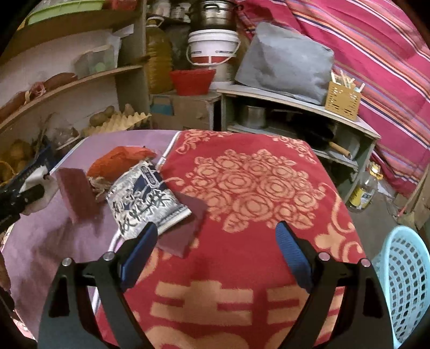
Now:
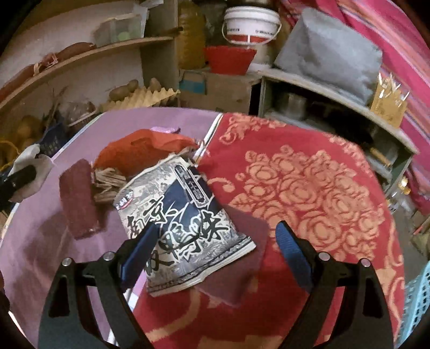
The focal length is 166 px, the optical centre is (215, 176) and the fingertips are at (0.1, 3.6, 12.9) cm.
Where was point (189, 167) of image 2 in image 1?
[147, 167]
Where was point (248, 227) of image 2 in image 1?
[189, 203]
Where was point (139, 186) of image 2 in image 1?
[118, 183]
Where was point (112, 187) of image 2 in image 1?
[104, 190]
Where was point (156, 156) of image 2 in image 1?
[128, 164]
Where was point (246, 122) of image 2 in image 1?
[198, 135]
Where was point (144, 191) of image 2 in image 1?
[122, 185]
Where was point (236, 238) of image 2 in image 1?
[175, 206]
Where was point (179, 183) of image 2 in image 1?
[142, 176]
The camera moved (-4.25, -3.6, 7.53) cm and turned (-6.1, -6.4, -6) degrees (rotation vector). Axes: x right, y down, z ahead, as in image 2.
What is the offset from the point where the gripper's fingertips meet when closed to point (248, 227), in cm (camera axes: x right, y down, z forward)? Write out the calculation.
In image 1: (189, 203)
Lens distortion: small
Corrected for the turn = (189, 203) rotated by (6.1, 6.4, 6) degrees = (206, 183)
Shift in y = 183 − 227 = -44 px
Pixels from centre = 183 − 176 = 7 px
Depth = (focal length × move down − pixels from centre × move ahead) / shift = (166 × (-3.6) − 7 × 7.53) / (-44) = (-597.6 − 52.71) / (-44) = -650.31 / (-44) = 14.8 cm
Right of the camera ≈ 3.1 cm
Down from the camera ≈ 4.8 cm
From the fingertips = (right, down, depth) − fingertips = (3.1, 4.8, 14.8) − (0.1, 3.6, 12.9) = (3.0, 1.2, 1.9) cm
If I closed now, would that point be between the fingertips? no
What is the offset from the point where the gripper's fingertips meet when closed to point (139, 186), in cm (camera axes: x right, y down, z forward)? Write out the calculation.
In image 1: (118, 183)
Lens distortion: significant, but it mostly cancels in the depth
Corrected for the turn = (118, 183) rotated by (6.1, 6.4, 6) degrees = (142, 157)
Shift in y = 157 − 186 = -29 px
Pixels from centre = 157 − 176 = -19 px
Depth = (focal length × move down − pixels from centre × move ahead) / shift = (166 × (-3.6) − (-19) × 7.53) / (-29) = (-597.6 − (-143.07)) / (-29) = -454.53 / (-29) = 15.7 cm
Right of the camera ≈ -7.8 cm
Down from the camera ≈ 1.0 cm
From the fingertips = (right, down, depth) − fingertips = (-7.8, 1.0, 15.7) − (0.1, 3.6, 12.9) = (-7.9, -2.6, 2.8) cm
If I closed now, would that point be between the fingertips? no
